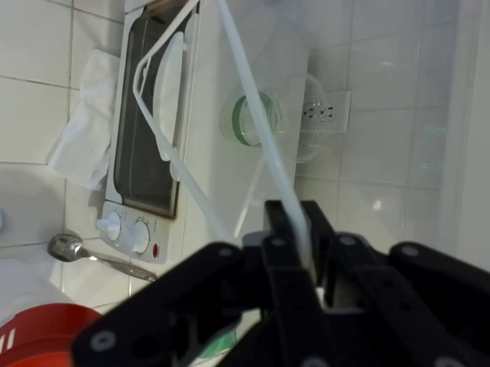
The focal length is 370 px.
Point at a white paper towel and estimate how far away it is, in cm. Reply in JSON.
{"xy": [78, 156], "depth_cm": 53.9}
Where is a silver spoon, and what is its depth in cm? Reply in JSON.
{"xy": [67, 248], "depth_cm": 52.8}
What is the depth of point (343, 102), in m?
0.608
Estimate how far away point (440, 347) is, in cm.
7.3
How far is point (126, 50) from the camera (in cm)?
54.4
